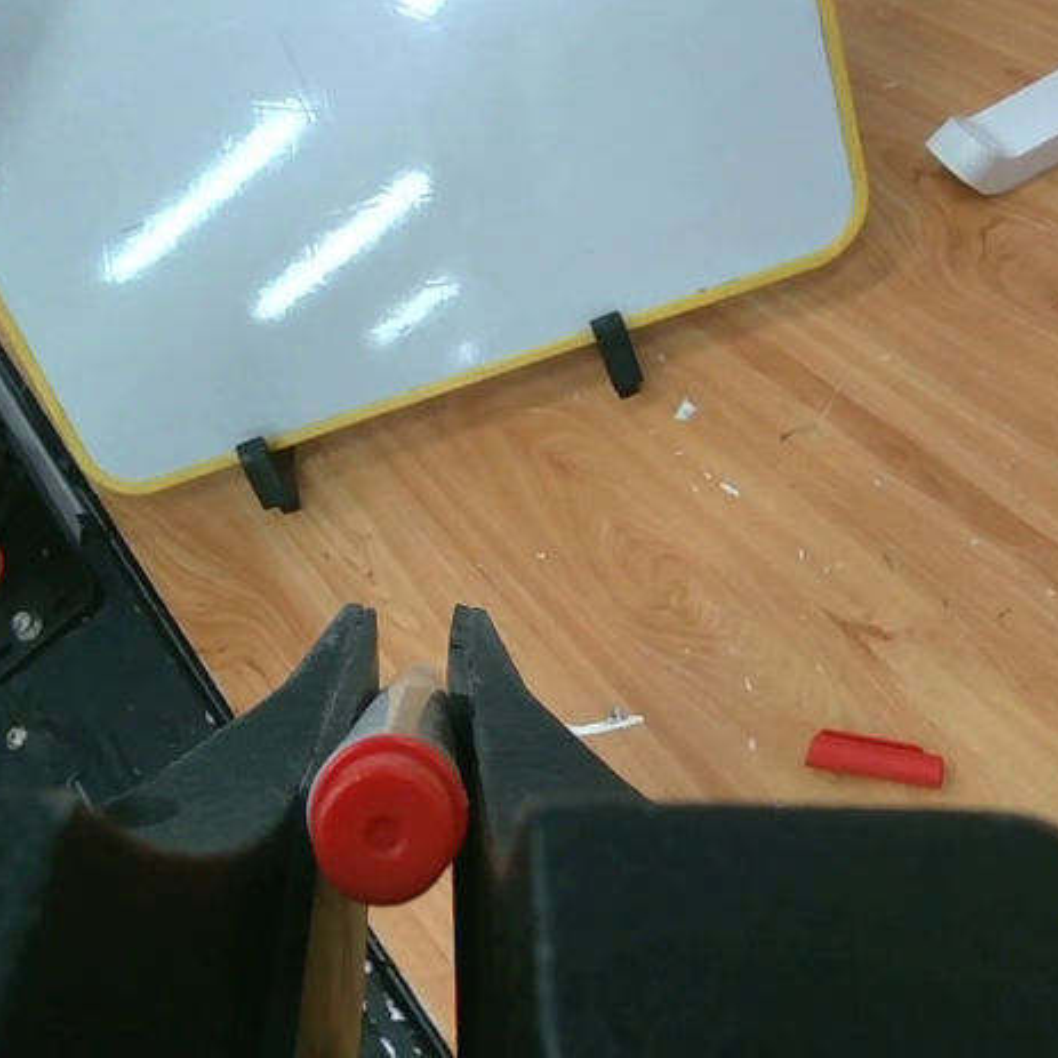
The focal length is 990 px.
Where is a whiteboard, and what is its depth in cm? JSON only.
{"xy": [307, 179], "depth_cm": 38.2}
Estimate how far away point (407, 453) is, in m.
0.442
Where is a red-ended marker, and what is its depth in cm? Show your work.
Location: (389, 789)
Edge pixels: (309, 807), (458, 774)
Span in pixels = √((458 − 309)² + (807 − 774)²) = 153 px
Actual span ≈ 1.1 cm
Depth = focal length × actual span / span in pixels = 990 × 1.1 / 153 = 7.1 cm
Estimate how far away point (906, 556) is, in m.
0.355
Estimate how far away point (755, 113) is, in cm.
36.8
